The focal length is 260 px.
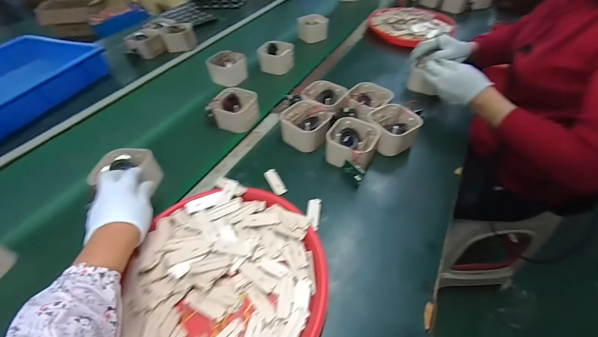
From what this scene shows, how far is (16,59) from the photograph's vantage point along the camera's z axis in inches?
36.80

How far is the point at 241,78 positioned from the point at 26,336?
66.4 cm

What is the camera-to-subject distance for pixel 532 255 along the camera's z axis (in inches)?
31.62

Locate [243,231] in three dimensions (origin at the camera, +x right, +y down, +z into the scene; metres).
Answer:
(-0.087, 0.099, 0.405)

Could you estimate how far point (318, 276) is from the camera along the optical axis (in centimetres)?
35.8

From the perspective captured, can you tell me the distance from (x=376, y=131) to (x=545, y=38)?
0.375 meters

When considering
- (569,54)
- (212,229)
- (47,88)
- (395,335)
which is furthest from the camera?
(47,88)

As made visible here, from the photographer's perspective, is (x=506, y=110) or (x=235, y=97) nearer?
(x=506, y=110)

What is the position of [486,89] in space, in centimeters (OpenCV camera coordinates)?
(37.6, -15.9, 51.6)

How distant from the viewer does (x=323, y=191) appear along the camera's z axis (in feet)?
1.606

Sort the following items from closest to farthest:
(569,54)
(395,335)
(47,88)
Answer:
(395,335)
(569,54)
(47,88)

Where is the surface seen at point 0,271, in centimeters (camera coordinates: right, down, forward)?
(-46.5, 16.0, 40.2)

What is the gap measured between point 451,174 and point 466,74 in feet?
0.677

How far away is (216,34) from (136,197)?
0.775 metres

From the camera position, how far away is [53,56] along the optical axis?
0.978 meters

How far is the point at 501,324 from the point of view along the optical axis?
0.922 metres

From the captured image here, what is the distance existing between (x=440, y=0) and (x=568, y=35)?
2.424 ft

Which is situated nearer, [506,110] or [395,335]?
[395,335]

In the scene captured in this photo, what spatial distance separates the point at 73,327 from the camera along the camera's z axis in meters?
0.242

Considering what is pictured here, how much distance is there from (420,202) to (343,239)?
0.159 meters

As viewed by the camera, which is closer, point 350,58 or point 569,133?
point 569,133

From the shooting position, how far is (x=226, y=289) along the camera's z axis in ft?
1.180

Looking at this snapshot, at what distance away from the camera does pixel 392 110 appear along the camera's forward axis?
1.802 ft
